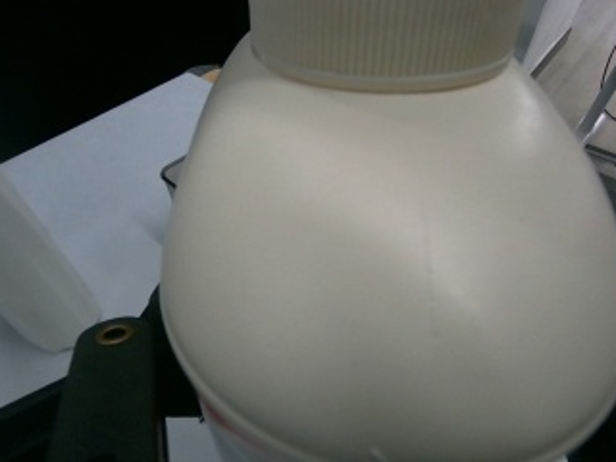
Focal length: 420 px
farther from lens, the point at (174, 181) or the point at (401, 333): The point at (174, 181).
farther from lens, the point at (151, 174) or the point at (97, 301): The point at (151, 174).
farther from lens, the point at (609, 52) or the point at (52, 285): The point at (609, 52).
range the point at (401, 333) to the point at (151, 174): 0.439 meters.
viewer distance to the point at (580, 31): 2.075 meters.
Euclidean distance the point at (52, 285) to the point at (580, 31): 2.572 meters.
